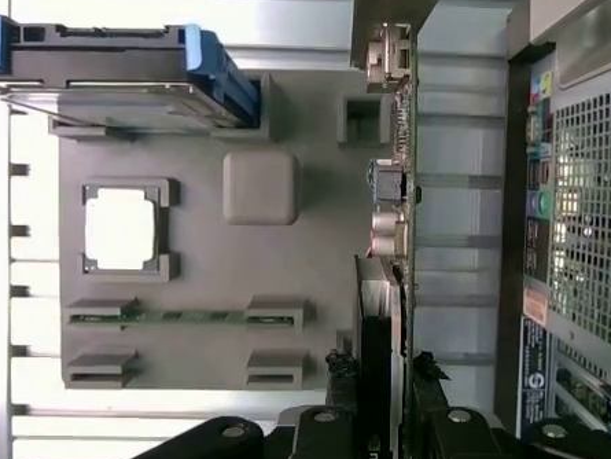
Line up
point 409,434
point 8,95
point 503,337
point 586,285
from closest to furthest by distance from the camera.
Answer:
point 409,434
point 8,95
point 586,285
point 503,337

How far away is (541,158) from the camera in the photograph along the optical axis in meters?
0.31

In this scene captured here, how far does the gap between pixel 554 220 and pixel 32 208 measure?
32.9cm

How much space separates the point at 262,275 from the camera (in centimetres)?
35.8

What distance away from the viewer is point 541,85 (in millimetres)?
306

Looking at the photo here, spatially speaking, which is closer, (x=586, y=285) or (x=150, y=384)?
(x=586, y=285)

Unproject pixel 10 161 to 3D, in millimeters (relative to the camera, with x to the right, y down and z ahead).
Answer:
(-193, -45, 371)

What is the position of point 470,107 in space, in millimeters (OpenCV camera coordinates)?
(109, -80, 347)

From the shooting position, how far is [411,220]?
0.479 feet

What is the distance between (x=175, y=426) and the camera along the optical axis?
0.38 metres

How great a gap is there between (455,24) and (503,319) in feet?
0.64

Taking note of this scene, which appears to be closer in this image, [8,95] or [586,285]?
[8,95]

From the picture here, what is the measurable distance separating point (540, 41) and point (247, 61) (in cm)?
18.1

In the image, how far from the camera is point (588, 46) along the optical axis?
0.25m

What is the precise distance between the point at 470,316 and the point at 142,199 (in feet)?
0.74

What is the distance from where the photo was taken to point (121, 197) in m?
0.34

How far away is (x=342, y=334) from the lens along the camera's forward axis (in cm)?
35.0

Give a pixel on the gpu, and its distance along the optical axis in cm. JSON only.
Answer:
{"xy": [396, 216], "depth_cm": 15.2}
